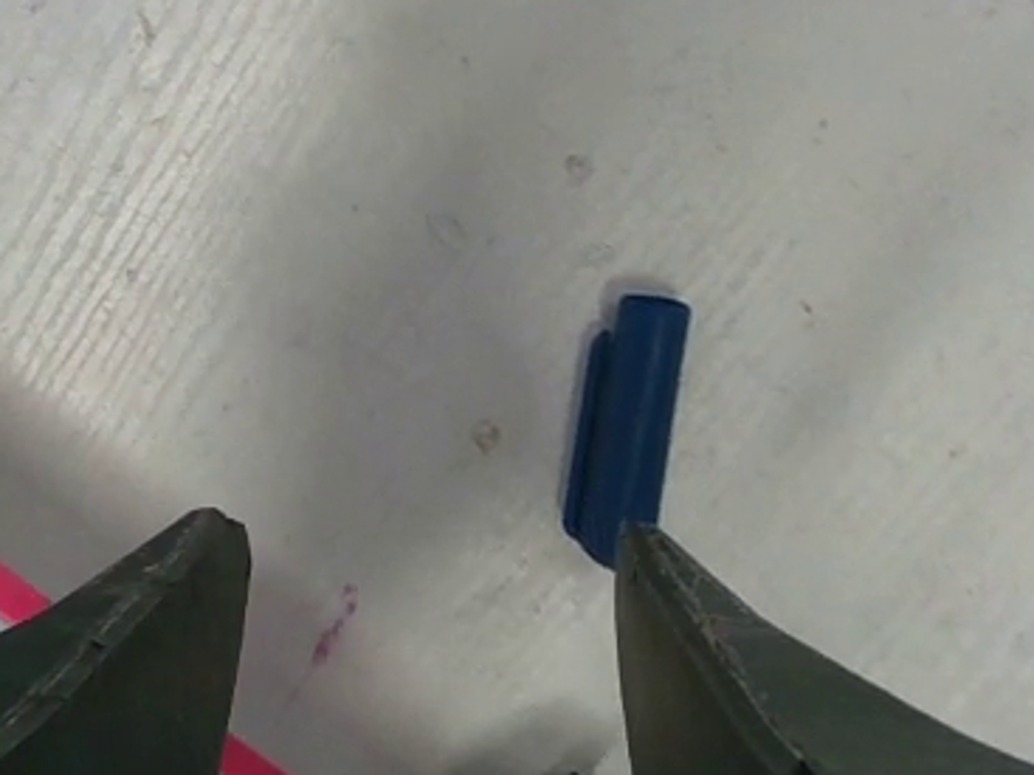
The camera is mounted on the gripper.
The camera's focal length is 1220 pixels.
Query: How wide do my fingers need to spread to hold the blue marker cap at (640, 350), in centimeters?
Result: I'd estimate 1.4 centimeters.
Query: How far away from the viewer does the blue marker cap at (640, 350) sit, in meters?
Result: It's roughly 0.182 meters from the lens.
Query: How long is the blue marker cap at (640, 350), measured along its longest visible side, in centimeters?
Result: It comes to about 4.1 centimeters.
